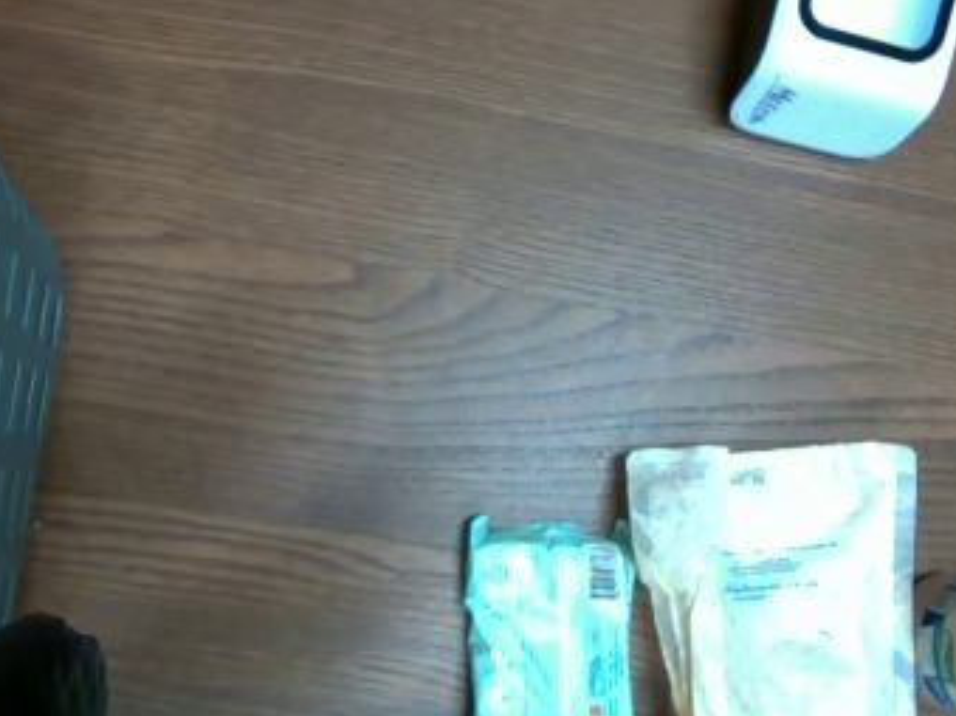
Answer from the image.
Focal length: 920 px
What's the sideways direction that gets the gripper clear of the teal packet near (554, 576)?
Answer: left
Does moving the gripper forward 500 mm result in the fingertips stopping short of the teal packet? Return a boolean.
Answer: false
